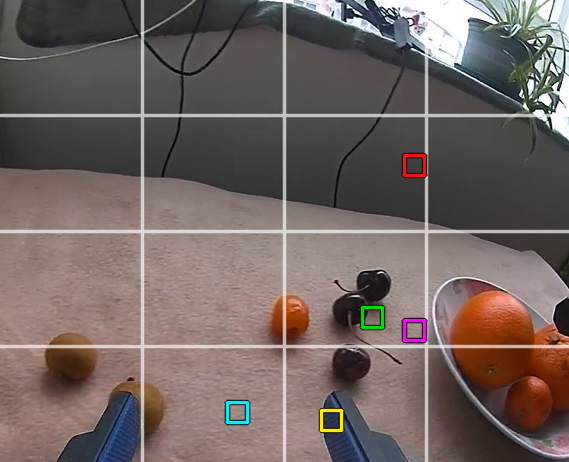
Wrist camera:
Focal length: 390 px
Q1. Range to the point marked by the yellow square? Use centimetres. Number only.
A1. 10.3

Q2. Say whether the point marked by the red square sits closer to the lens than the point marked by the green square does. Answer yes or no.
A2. no

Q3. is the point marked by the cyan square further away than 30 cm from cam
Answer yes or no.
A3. no

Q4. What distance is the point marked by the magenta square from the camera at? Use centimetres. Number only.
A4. 28.6

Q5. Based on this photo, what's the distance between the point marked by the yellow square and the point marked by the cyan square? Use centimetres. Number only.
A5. 9.9

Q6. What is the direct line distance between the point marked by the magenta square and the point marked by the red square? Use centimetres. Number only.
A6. 34.5

